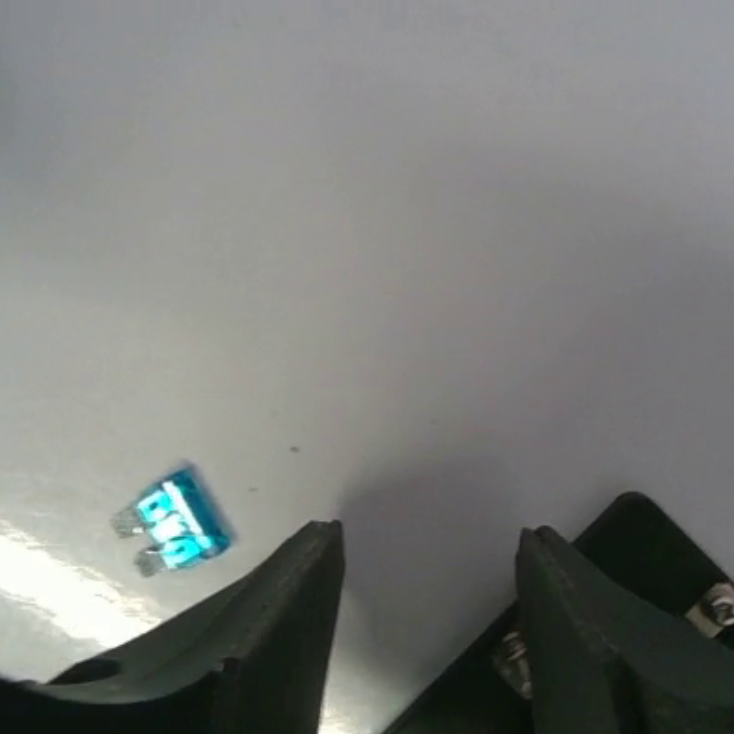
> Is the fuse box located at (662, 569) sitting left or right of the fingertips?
right
